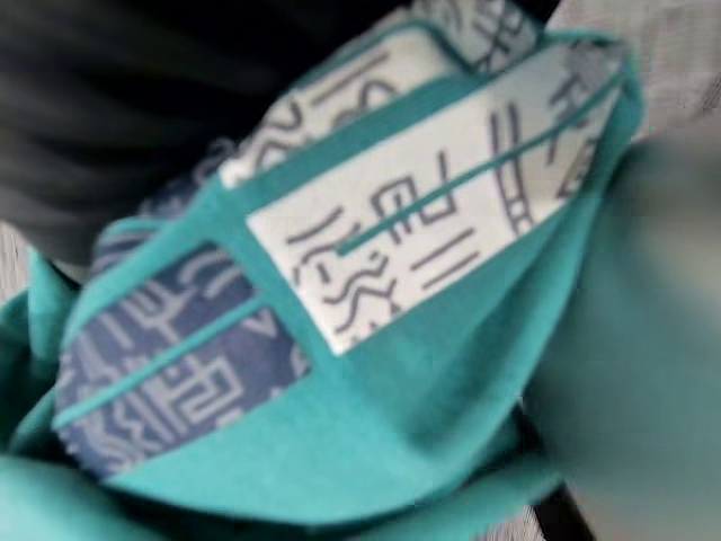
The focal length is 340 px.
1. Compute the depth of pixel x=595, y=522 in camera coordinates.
The camera is 76 mm from pixel x=595, y=522.
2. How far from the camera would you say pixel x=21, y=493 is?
Around 60 mm.
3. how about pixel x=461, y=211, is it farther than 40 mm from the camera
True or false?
True.
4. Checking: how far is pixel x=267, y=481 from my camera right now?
That's 61 mm.
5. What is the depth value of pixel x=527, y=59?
It's 51 mm away.
